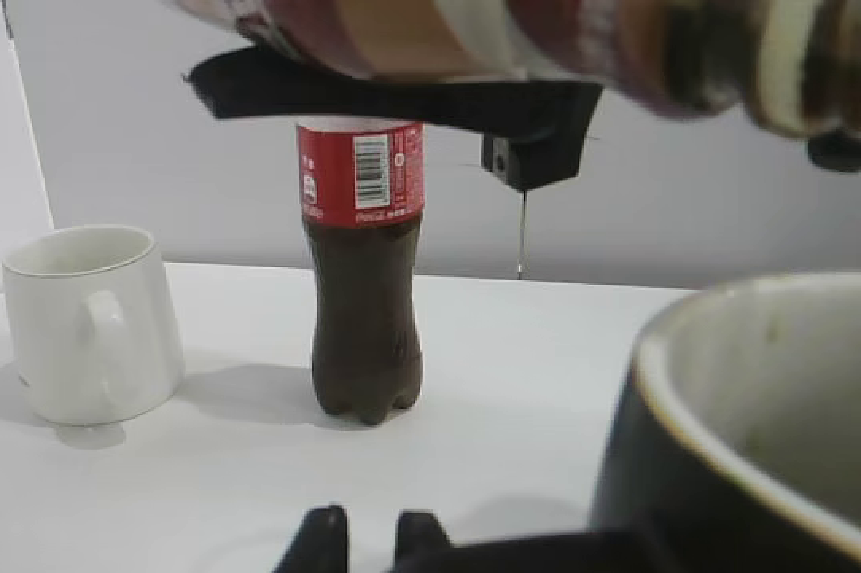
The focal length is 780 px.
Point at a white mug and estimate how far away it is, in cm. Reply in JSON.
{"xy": [89, 327], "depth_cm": 40.2}
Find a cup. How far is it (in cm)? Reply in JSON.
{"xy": [750, 527], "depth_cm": 6.5}
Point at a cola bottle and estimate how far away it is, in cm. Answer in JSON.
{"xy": [363, 271], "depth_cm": 39.1}
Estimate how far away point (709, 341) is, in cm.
10.1
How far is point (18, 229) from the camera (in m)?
0.641
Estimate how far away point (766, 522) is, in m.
0.064
